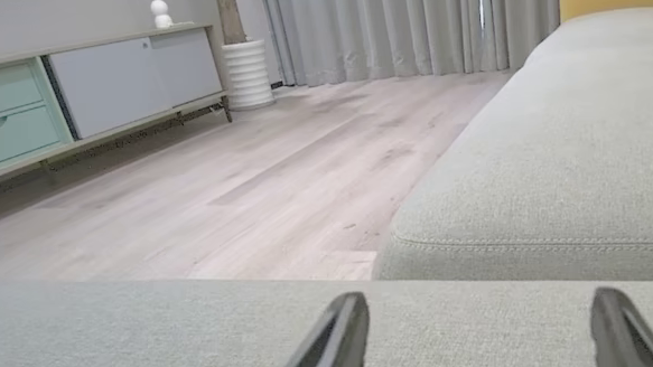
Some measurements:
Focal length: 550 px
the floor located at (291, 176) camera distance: 2.05 metres
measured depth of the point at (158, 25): 3.13 metres
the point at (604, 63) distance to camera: 1.05 metres
